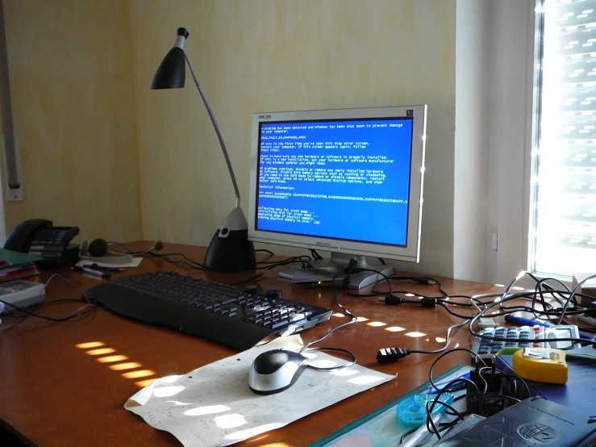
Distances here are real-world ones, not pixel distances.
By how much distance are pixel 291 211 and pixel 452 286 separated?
0.47 m

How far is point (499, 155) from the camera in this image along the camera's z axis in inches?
60.0

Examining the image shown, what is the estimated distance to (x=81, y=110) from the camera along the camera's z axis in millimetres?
2184

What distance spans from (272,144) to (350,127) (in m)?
0.27

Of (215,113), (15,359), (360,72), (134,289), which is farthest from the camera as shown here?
(215,113)

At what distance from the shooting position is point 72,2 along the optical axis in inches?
83.6

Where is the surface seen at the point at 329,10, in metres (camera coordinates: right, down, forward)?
(0.09, -0.63, 1.63)

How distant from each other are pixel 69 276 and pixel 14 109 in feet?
2.56

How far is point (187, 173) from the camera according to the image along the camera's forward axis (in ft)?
7.11

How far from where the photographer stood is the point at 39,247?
1.70 meters

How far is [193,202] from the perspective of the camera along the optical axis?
216cm

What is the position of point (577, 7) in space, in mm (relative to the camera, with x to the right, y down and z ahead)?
(692, -534, 1356)

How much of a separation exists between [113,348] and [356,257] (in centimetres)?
70

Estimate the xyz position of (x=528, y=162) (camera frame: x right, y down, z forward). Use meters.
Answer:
(0.62, -0.16, 1.47)

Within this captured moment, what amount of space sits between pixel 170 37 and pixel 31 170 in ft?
2.42

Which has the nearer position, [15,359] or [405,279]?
[15,359]

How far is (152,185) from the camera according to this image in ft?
7.68

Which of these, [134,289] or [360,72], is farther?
[360,72]

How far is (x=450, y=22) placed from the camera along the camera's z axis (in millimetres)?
1395

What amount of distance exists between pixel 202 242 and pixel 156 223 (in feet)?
1.08

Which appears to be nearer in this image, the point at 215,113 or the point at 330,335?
the point at 330,335

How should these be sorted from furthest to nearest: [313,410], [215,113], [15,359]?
[215,113]
[15,359]
[313,410]

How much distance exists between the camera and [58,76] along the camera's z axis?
210 centimetres
